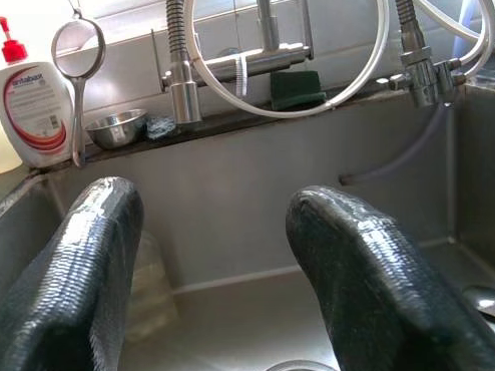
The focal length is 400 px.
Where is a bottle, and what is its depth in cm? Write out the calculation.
Location: (32, 96)
Endpoints: (5, 18), (54, 164)
Apparent size = √((54 − 5)² + (164 − 18)²) = 154 px
Physical size ≈ 18.8 cm
Depth = focal length × physical size / apparent size = 400 × 18.8 / 154 = 48.8 cm
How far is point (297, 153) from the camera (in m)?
0.511
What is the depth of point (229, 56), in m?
0.493
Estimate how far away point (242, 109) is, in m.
0.514
